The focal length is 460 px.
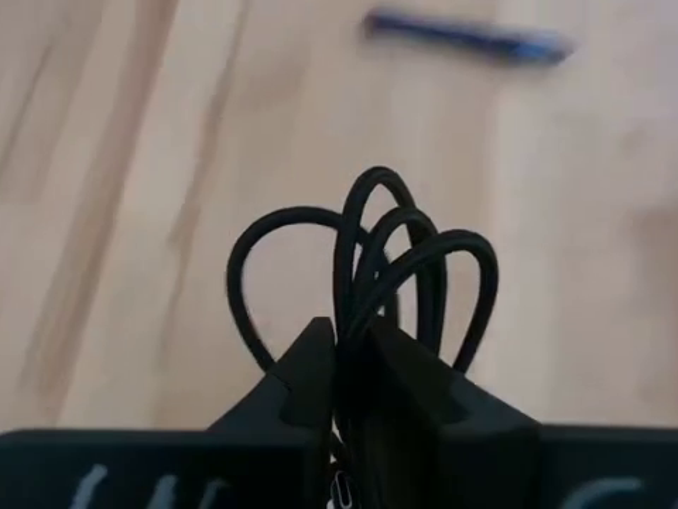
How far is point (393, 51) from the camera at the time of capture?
329mm

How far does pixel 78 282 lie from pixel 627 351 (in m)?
0.341

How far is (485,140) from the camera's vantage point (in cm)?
32.6

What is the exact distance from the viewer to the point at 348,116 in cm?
30.8

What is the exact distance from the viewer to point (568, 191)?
0.330 m

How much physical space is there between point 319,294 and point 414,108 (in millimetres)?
147

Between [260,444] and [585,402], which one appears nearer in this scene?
[260,444]

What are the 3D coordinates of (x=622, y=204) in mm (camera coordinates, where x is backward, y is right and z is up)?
(-336, 196, 35)

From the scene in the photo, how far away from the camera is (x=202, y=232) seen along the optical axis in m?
0.268

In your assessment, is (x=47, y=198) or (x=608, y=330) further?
(x=608, y=330)

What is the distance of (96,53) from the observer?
282mm

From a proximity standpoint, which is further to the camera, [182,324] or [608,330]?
[608,330]

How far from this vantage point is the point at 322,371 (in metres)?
0.075

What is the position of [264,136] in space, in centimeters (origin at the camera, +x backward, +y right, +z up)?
(-29.2, -4.8, 7.6)

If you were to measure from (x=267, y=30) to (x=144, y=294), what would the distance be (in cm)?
19.8

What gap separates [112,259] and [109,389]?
0.073 metres

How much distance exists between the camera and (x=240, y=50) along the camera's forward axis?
304 millimetres
